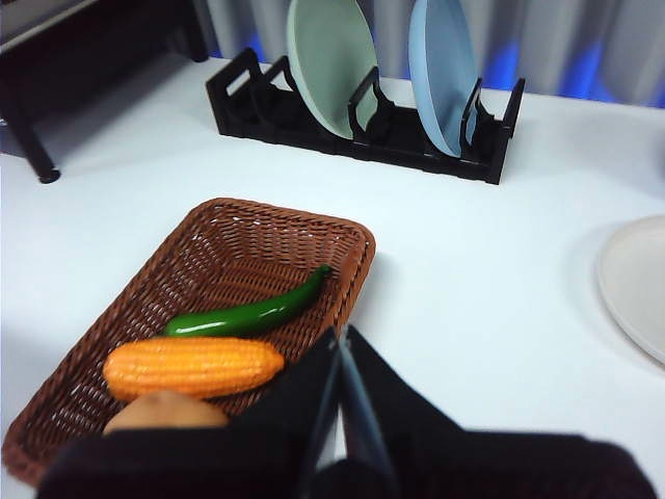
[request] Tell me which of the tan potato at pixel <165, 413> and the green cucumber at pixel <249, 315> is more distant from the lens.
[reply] the green cucumber
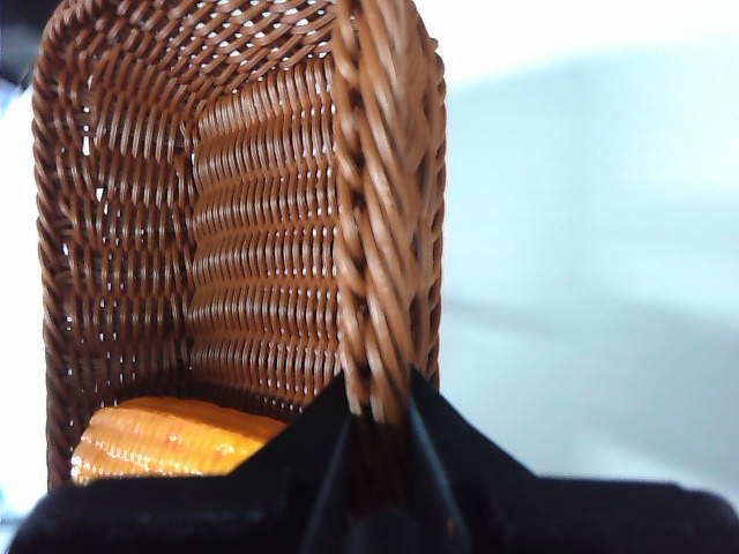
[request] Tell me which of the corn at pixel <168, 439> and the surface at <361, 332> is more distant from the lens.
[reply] the corn at pixel <168, 439>
